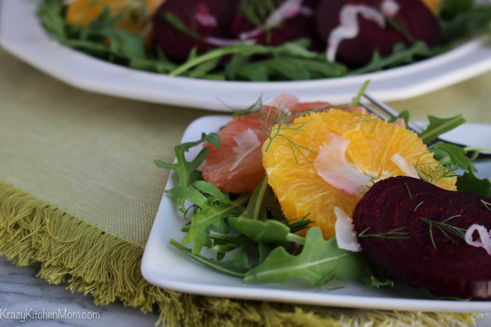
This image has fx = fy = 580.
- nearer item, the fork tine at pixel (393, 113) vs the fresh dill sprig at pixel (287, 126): fresh dill sprig
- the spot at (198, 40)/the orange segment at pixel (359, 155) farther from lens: spot at (198, 40)
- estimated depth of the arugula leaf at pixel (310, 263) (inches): 7.2
